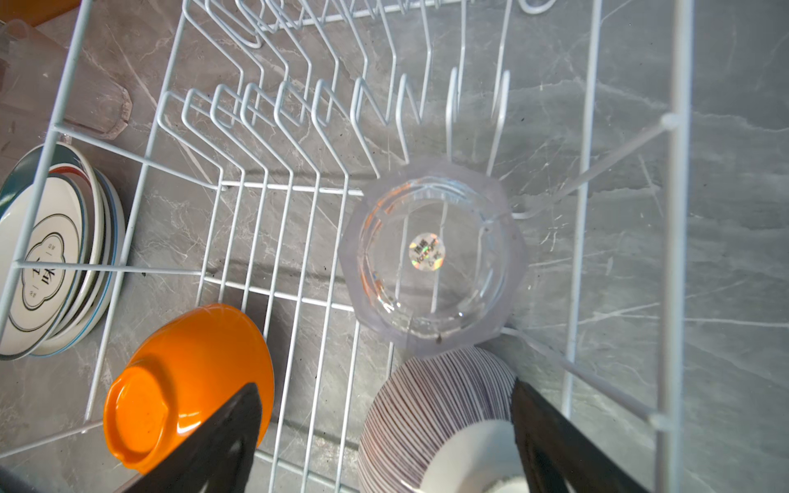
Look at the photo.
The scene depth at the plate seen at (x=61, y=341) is 28.3 cm.
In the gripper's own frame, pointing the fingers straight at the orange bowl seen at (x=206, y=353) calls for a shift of 11.6 cm to the left and 5.8 cm down.
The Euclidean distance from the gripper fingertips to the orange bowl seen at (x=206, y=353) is 14.8 cm.
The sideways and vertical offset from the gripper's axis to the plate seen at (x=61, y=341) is 32.9 cm to the left and 12.8 cm down.
